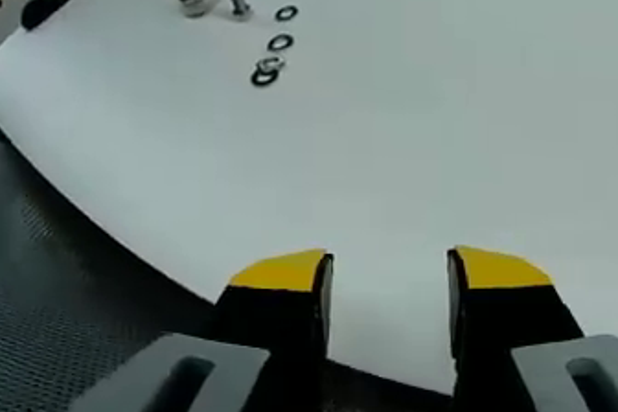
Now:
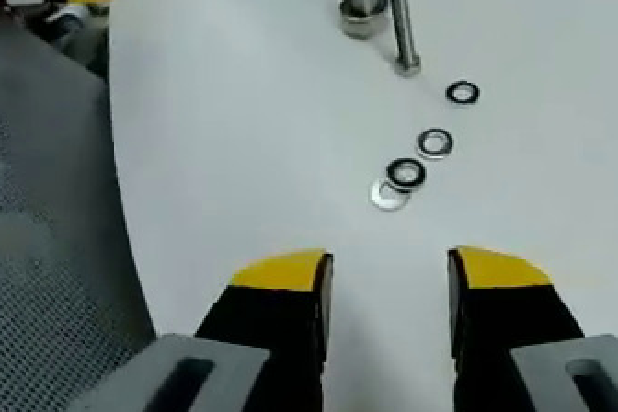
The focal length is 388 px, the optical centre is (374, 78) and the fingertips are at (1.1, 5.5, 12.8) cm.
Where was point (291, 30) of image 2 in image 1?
[147, 30]
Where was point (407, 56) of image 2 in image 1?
[240, 6]
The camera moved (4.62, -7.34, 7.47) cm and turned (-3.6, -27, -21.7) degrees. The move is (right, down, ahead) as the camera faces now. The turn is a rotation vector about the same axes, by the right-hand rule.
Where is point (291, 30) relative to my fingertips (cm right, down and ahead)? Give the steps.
Match in image 1: (147, 30)
Lens distortion: too large to triangulate
Depth by eye ≈ 29.0 cm
Right of the camera = (x - centre x) · depth / focal length = (291 - 374) · 29.0 / 388 = -6.2 cm
Down from the camera = (y - centre y) · depth / focal length = (30 - 78) · 29.0 / 388 = -3.6 cm
Offset = (right, down, depth) - fingertips = (-6.2, -3.6, 29.0) - (1.1, 5.5, 12.8) = (-7.3, -9.1, 16.2) cm
Between the fingers? no
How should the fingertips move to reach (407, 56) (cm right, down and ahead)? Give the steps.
Match in image 1: (240, 6)
Lens distortion: too large to triangulate
Depth by eye ≈ 22.7 cm
Right of the camera = (x - centre x) · depth / focal length = (407 - 374) · 22.7 / 388 = 1.9 cm
Down from the camera = (y - centre y) · depth / focal length = (56 - 78) · 22.7 / 388 = -1.3 cm
Offset = (right, down, depth) - fingertips = (1.9, -1.3, 22.7) - (1.1, 5.5, 12.8) = (0.8, -6.8, 9.9) cm
Between the fingers? no
